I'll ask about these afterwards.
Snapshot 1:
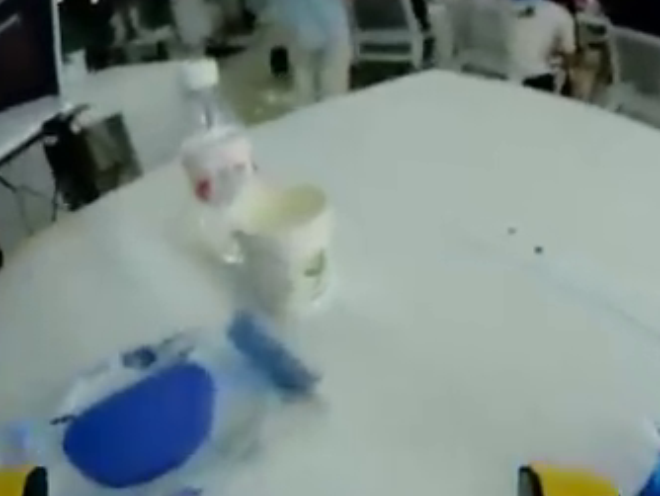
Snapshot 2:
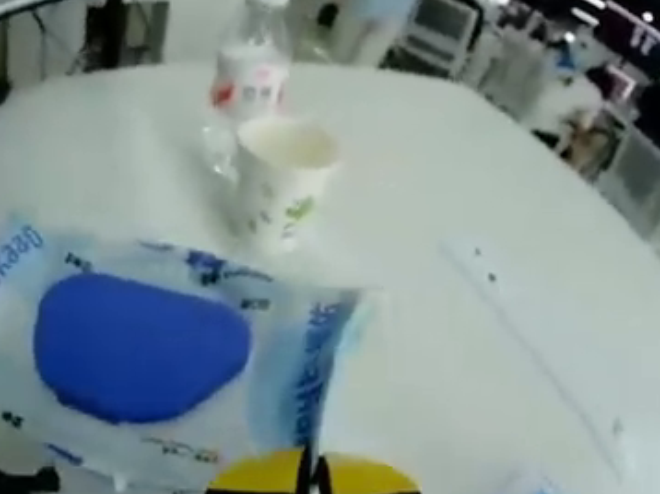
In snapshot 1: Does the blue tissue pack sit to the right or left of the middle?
left
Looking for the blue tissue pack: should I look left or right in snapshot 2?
left
